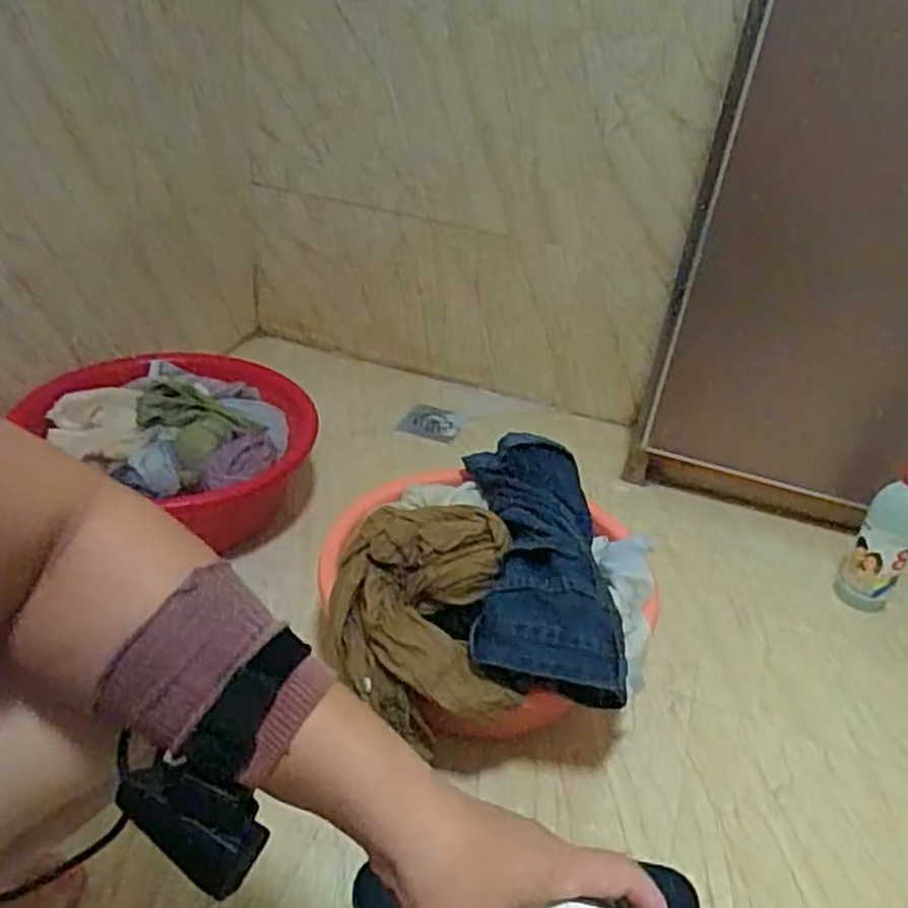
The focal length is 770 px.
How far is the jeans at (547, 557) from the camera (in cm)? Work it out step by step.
Edge pixels: (540, 435), (547, 687)
Actual span ≈ 25.3 cm
Span in the image = √((547 - 540)² + (687 - 435)²) = 252 px
Depth = focal length · actual span / span in the image = 770 · 25.3 / 252 = 77.3 cm
